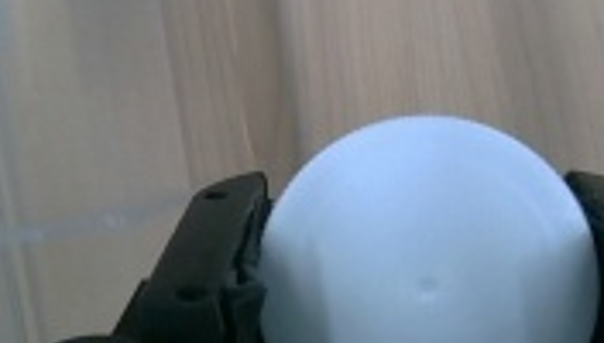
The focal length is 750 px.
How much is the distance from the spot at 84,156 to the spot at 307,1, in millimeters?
approx. 68 millimeters

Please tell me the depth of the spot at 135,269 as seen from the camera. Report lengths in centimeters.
approx. 19.3 centimeters

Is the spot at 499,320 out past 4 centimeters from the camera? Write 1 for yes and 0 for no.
1

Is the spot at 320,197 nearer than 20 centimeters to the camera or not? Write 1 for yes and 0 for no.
1

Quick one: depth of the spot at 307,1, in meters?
approx. 0.186 meters

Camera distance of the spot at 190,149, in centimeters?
approx. 19.0 centimeters

